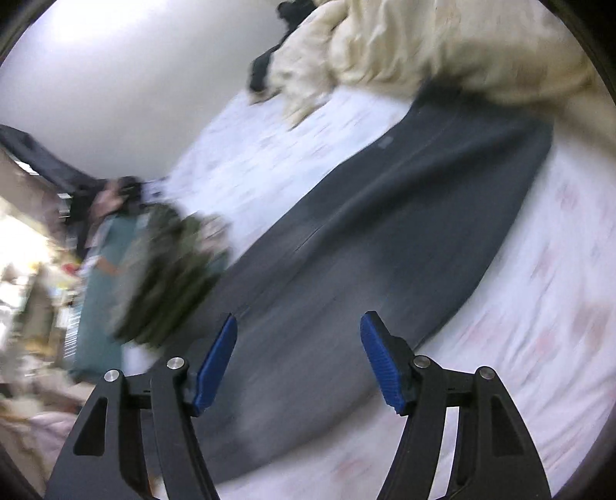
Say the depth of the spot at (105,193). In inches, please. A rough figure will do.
around 32 inches

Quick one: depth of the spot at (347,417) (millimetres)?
around 181 millimetres

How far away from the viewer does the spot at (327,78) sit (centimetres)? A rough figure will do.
around 46 centimetres

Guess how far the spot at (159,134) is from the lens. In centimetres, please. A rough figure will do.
around 111 centimetres

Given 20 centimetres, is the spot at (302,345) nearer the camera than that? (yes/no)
no

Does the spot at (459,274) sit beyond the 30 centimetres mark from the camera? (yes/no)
no

